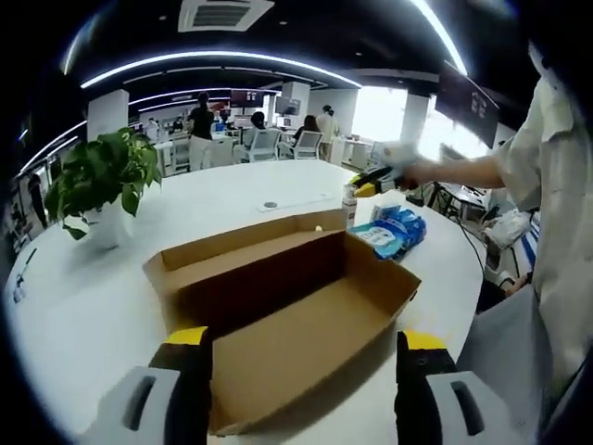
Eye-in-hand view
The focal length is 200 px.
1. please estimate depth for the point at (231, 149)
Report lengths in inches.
100.8 in, roughly.
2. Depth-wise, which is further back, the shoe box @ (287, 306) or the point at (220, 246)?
I'd go with the point at (220, 246).
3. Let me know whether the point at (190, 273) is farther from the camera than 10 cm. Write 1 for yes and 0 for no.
1
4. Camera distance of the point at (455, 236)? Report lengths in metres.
Estimated at 0.577 m.
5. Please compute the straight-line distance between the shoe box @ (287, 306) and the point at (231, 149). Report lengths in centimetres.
Straight line: 292.5 cm.
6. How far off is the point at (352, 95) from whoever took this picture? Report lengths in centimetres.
I'd estimate 417.0 cm.
